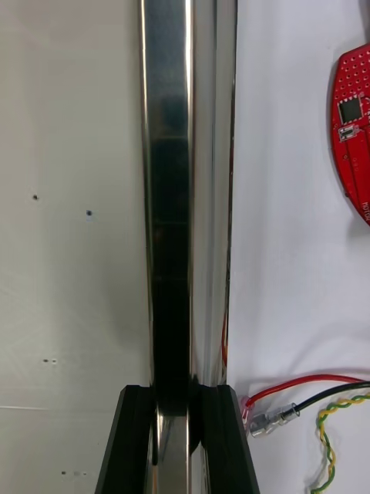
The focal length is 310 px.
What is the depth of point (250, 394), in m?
0.12
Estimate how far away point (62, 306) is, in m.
0.11
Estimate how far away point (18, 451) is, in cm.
13.3
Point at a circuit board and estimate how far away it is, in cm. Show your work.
Location: (353, 131)
Edge pixels: (349, 51), (349, 201)
Apparent span = 201 - 51 = 150 px
Real span ≈ 4.2 cm
Depth = focal length * real span / apparent span = 310 * 4.2 / 150 = 8.7 cm
